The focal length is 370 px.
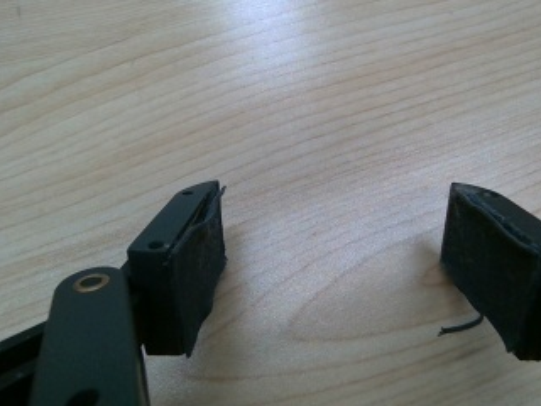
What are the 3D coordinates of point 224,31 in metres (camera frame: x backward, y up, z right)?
(-0.156, 0.072, -0.019)

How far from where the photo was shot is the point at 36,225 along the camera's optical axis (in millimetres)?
119

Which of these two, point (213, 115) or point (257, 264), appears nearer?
point (257, 264)

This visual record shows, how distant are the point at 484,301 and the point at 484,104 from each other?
0.284ft

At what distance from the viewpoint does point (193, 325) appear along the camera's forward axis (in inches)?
2.92

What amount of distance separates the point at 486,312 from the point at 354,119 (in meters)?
0.079

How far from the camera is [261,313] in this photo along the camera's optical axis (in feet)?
0.333

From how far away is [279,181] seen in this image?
4.74 inches

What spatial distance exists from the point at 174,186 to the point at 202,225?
0.048 metres

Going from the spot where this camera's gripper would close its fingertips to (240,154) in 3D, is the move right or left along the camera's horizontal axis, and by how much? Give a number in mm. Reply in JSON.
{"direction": "left", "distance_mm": 28}

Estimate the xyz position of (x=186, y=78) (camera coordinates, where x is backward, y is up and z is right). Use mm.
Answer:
(-144, 48, -32)

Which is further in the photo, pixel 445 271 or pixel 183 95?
pixel 183 95

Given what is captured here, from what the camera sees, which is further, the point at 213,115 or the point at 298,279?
the point at 213,115

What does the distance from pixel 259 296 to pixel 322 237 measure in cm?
2.5

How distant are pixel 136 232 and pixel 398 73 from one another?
11.1cm

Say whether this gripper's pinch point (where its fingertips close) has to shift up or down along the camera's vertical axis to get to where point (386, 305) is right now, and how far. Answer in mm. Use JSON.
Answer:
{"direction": "down", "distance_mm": 21}

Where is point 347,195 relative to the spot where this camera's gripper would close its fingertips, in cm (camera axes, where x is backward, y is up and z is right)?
(-0.4, 1.0, 0.7)

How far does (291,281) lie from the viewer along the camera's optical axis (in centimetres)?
10.5

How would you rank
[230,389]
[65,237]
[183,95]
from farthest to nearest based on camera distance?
[183,95]
[65,237]
[230,389]

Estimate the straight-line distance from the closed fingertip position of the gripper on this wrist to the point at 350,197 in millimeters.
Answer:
13

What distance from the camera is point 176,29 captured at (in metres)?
0.158

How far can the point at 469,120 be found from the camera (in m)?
0.127

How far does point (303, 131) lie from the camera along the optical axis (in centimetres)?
12.9

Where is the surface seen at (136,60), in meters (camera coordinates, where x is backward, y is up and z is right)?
(-0.151, 0.057, -0.054)

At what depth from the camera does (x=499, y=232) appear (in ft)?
0.226

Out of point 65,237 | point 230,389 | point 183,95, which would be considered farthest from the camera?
point 183,95

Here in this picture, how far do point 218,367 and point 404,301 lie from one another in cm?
5.3
